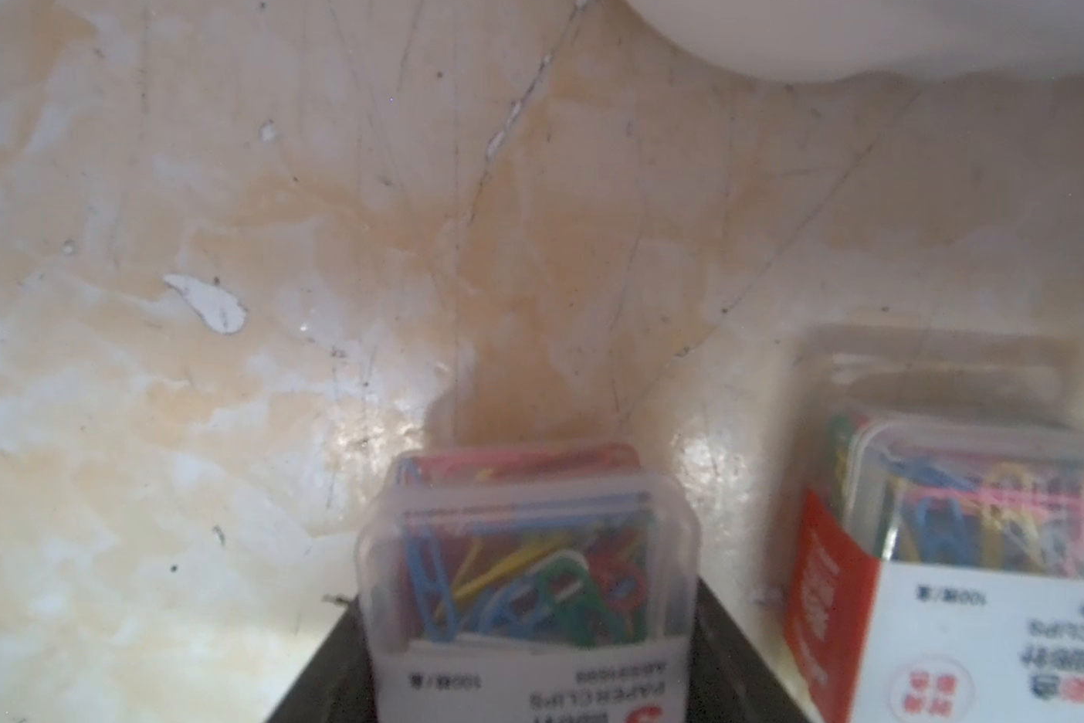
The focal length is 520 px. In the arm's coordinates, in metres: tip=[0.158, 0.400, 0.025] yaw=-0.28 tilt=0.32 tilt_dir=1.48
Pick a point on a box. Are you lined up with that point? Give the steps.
Box: at (1004, 551)
Where the gripper would land: (535, 571)
Error right in the image ≈ 0.076 m
Error up in the image ≈ 0.019 m
Image right, in the arm's axes = (cos(yaw), sin(yaw)) = (cos(-0.28), sin(-0.28)) = (0.961, -0.276)
Image up, in the arm's axes = (-sin(yaw), cos(yaw)) = (0.276, 0.961)
Move = error right * image right + error up * image up = 0.076 * (0.961, -0.276) + 0.019 * (0.276, 0.961) = (0.078, -0.003) m
Target = tip + move = (0.158, 0.400) + (0.078, -0.003) = (0.236, 0.397) m
Length of the move = sqrt(0.078^2 + (-0.003)^2) = 0.078 m
Lined up (within 0.02 m)? 0.078 >= 0.02, so no
